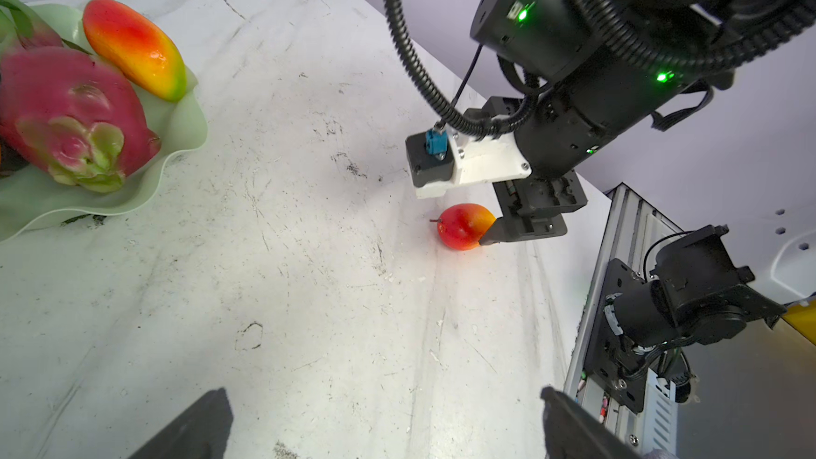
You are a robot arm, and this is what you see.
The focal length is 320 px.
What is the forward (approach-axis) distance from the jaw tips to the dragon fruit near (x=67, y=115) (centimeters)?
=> about 16.6 cm
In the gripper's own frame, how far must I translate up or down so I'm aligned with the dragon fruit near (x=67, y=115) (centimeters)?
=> up 5.7 cm
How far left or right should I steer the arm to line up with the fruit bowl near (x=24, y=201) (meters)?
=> left 0.285 m
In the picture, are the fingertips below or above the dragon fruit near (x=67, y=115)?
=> below
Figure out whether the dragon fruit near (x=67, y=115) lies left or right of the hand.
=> left
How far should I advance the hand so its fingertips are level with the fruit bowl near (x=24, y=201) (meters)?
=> about 0.173 m
